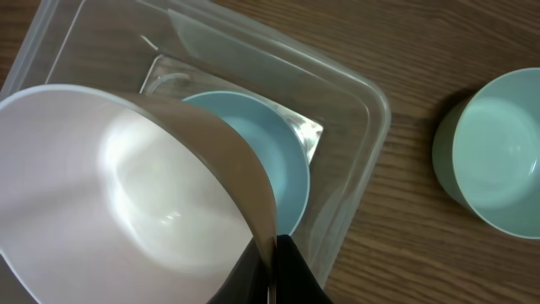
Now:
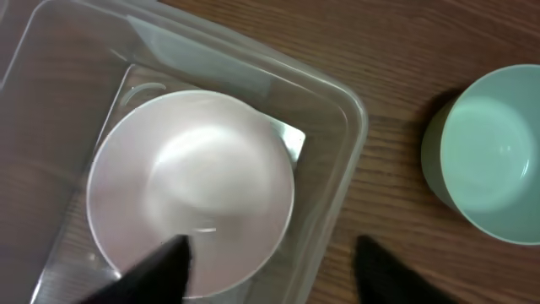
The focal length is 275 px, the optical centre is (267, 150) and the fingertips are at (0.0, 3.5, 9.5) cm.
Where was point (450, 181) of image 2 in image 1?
[460, 177]
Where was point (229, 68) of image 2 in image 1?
[258, 62]
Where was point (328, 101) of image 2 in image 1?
[353, 97]
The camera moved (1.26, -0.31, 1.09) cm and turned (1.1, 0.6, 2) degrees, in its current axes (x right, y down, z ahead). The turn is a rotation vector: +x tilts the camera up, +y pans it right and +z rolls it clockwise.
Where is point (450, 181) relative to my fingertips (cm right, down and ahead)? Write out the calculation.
Same point in image 1: (460, 177)
Lens distortion: small
Corrected for the turn = (460, 177) rotated by (-1.1, -0.6, -2) degrees = (457, 175)
Shift in x = 457 - 450 = 7 px, too small to triangulate
Depth ≈ 22.5 cm
Right of the camera ≈ 15.2 cm
Down from the camera ≈ 2.5 cm
Offset = (right, down, depth) - fingertips = (15.2, 2.5, 22.5) - (0.0, 3.5, 9.5) = (15.2, -1.0, 13.0) cm
Between the fingers? no
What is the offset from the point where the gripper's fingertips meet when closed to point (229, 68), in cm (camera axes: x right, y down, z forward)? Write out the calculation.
Same point in image 1: (258, 62)
Lens distortion: small
Corrected for the turn = (258, 62) rotated by (-1.1, -0.6, -2) degrees = (252, 68)
Shift in x = 252 - 229 = 23 px
Pixels from centre = 252 - 267 = -15 px
Depth = (focal length * move right - pixels from centre * move ahead) / shift = (275 * 1.26 - (-15) * 1.09) / 23 = (346.5 - (-16.35)) / 23 = 362.85 / 23 = 15.8 cm
Right of the camera = (x - centre x) * depth / focal length = (229 - 267) * 15.8 / 275 = -2.2 cm
Down from the camera = (y - centre y) * depth / focal length = (68 - 150) * 15.8 / 275 = -4.7 cm
Offset = (right, down, depth) - fingertips = (-2.2, -4.7, 15.8) - (0.0, 3.5, 9.5) = (-2.2, -8.2, 6.3) cm
Between the fingers? no
